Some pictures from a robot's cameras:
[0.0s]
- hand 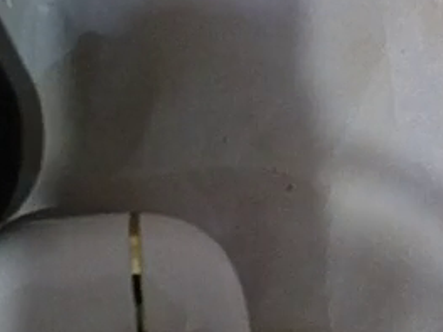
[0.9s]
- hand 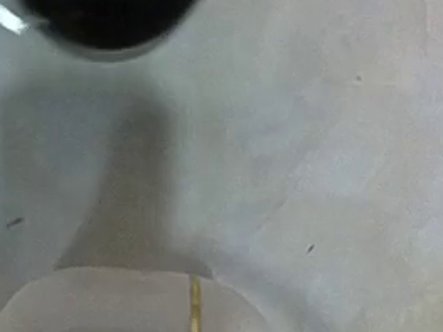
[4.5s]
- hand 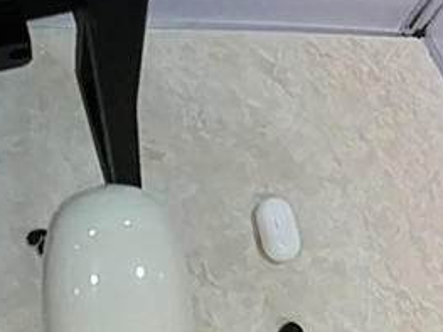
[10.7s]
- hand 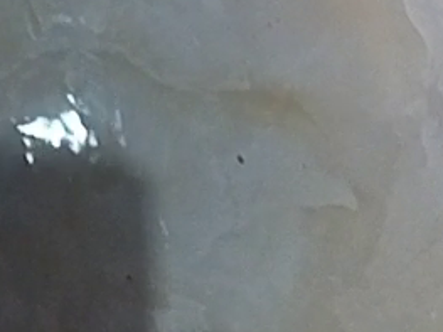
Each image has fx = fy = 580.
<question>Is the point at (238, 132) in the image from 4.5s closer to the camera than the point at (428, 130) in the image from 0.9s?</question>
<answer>no</answer>
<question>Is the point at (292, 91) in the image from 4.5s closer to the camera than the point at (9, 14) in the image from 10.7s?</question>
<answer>no</answer>
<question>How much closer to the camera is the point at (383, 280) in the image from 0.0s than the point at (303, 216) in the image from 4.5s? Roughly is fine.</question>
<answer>51 centimetres</answer>
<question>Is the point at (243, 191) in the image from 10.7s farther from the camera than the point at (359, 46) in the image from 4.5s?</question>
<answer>no</answer>
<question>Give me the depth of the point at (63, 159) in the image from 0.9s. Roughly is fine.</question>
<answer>12 centimetres</answer>
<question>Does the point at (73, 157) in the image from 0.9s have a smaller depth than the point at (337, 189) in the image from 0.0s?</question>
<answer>no</answer>
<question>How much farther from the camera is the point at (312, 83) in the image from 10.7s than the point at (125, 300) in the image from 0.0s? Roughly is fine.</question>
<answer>4 centimetres</answer>
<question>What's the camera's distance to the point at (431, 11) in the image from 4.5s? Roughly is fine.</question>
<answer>86 centimetres</answer>
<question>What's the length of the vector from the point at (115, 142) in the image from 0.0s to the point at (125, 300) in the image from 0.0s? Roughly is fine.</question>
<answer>3 centimetres</answer>
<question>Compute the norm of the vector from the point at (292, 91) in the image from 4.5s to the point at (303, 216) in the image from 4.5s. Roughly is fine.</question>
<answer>17 centimetres</answer>
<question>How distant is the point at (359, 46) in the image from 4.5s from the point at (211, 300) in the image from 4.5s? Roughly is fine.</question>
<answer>44 centimetres</answer>
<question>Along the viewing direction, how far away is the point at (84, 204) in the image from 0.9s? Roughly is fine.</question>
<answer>12 centimetres</answer>
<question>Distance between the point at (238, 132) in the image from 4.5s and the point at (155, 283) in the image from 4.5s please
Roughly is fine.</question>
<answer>56 centimetres</answer>
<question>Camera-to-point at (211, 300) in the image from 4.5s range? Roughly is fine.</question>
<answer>53 centimetres</answer>
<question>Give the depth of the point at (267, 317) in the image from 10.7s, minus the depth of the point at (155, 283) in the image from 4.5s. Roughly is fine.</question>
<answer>3 centimetres</answer>
